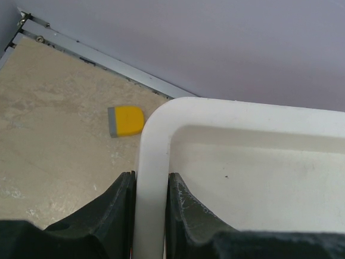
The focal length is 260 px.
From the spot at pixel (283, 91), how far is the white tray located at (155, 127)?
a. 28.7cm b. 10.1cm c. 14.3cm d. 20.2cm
a
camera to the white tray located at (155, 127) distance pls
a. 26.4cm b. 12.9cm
b
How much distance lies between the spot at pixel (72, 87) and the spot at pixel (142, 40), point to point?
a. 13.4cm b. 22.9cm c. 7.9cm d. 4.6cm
a
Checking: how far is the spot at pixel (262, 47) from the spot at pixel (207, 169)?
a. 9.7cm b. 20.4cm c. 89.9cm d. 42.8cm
b
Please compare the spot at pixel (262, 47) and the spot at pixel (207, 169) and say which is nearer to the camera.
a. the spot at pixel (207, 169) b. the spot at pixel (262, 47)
a
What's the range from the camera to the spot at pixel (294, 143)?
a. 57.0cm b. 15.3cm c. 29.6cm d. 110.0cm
b
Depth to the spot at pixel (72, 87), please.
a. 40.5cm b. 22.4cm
a
